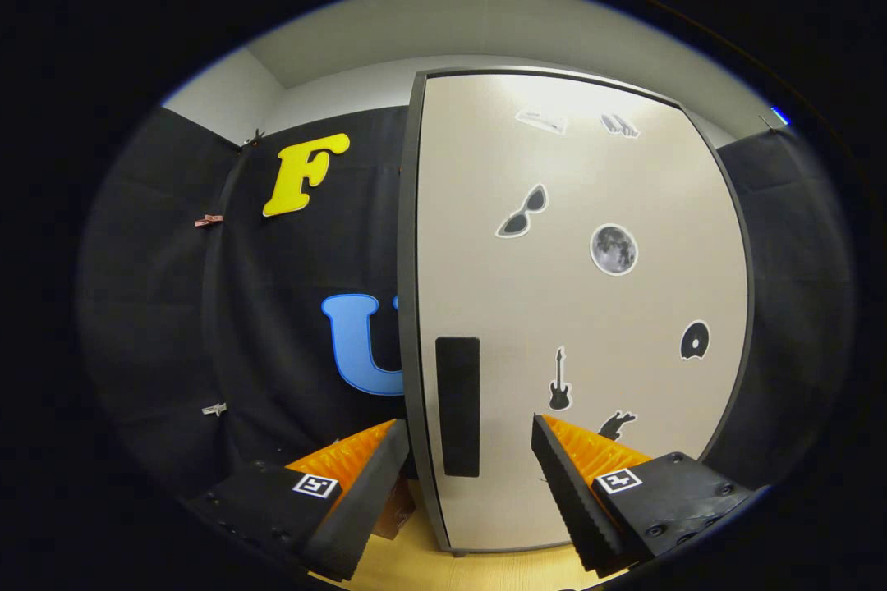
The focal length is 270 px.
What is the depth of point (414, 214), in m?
0.206
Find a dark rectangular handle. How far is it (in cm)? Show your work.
Location: (458, 406)
Edges: (438, 407), (479, 407)
Span in the image = 479 - 438 = 41 px
True span: about 3.3 cm
Distance = focal length * true span / span in the image = 270 * 3.3 / 41 = 21.7 cm
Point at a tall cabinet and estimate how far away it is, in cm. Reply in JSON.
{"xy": [585, 312], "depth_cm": 20.1}
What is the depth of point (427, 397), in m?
0.209
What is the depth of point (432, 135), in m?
0.203
